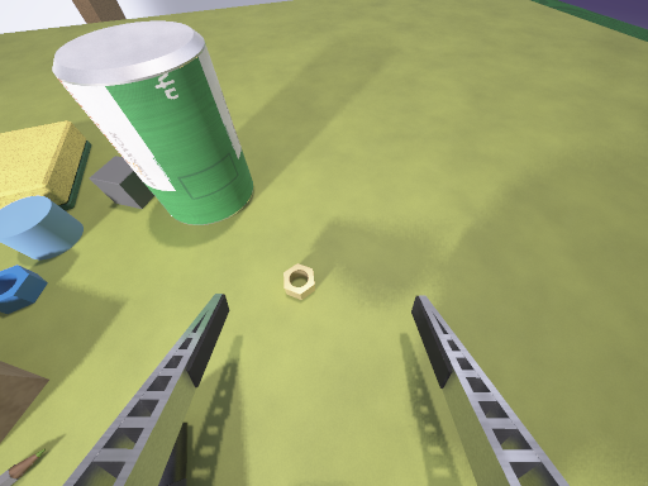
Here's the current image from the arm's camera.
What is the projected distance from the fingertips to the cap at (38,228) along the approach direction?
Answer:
Approximately 61 mm.
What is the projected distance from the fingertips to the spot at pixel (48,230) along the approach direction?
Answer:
Approximately 65 mm.
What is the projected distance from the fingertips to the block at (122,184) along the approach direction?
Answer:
Approximately 97 mm.
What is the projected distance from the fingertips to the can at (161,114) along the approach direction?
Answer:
Approximately 55 mm.
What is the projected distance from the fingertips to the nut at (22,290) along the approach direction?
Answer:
Approximately 30 mm.
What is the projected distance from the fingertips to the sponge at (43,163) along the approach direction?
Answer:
Approximately 121 mm.
